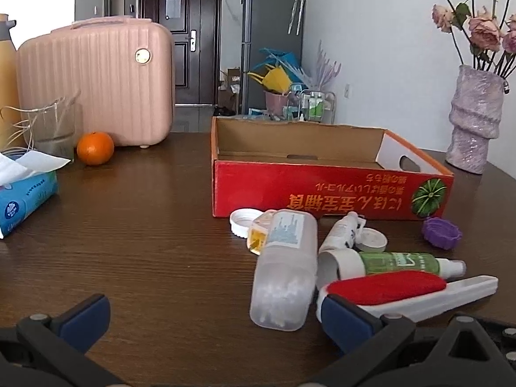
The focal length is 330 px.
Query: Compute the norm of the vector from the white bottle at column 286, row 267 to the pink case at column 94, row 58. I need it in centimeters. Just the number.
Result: 49.5
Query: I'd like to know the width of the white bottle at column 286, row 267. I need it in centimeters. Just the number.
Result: 4.1
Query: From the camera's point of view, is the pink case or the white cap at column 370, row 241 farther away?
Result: pink case
